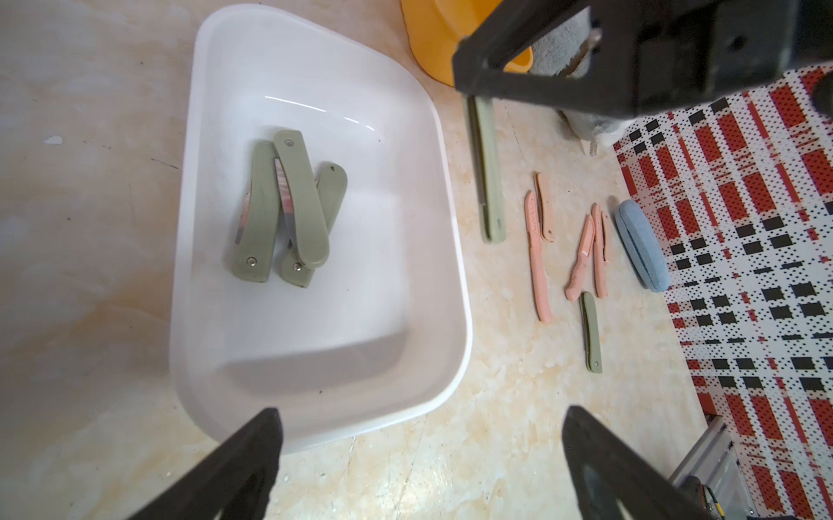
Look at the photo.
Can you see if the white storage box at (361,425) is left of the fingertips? Yes
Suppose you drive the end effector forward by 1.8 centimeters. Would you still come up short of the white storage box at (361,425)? Yes
